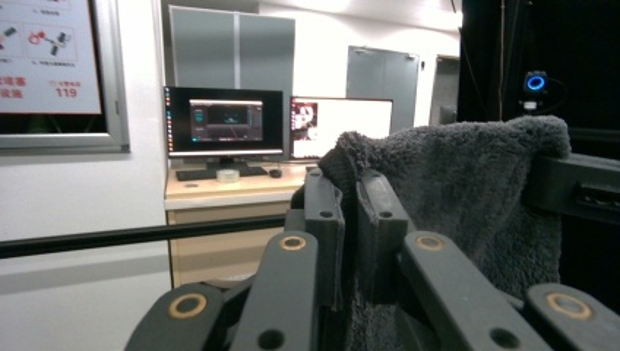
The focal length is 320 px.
1. How far back from the lens is the surface at (27, 163)?
a) 53 centimeters
b) 14 centimeters
c) 27 centimeters
d) 105 centimeters
d
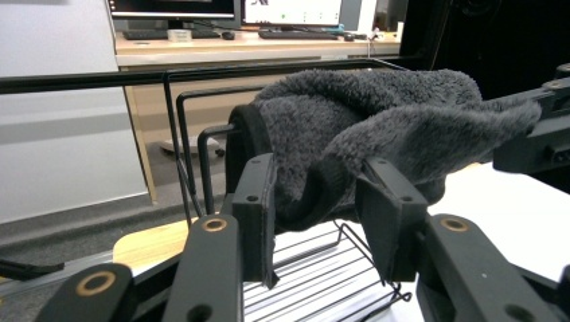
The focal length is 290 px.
2. How far back from the lens is the surface at (55, 239)?
a) 123 centimeters
b) 262 centimeters
a
